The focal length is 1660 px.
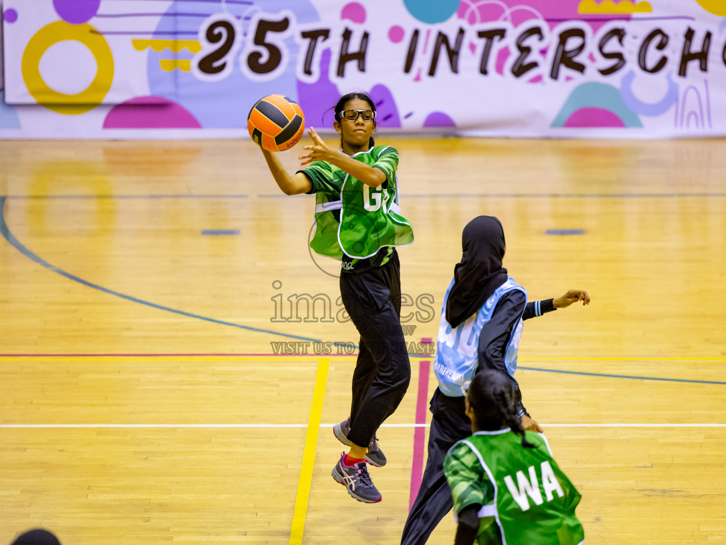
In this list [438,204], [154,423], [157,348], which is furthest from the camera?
[438,204]

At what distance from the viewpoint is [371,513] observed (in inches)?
329

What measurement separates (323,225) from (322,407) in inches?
114

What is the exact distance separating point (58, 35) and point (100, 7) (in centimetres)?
80

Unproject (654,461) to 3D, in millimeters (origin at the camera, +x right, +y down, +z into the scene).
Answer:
(1590, 1028, 9073)

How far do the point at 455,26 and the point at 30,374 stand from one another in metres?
16.5

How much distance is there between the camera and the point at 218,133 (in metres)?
27.4

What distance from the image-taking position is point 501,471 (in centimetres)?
512

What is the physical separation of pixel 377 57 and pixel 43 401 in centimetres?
1708

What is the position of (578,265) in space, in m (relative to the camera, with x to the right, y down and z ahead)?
(2.02, -0.06, 15.61)

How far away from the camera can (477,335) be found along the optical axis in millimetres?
6265

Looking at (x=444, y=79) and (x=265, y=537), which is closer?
(x=265, y=537)

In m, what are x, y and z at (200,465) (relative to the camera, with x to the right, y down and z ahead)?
(-0.89, 1.06, 9.09)

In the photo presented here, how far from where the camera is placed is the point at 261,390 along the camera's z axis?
10973 millimetres

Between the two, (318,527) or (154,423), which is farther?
(154,423)

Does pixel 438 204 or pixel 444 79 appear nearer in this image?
pixel 438 204

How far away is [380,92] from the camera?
1066 inches

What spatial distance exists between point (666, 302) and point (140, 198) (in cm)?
839

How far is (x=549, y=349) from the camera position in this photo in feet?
39.9

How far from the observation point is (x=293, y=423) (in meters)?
10.1

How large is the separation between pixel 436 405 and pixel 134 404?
4.32m

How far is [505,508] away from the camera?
508 cm

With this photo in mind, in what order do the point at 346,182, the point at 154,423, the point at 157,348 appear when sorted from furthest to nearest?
the point at 157,348
the point at 154,423
the point at 346,182
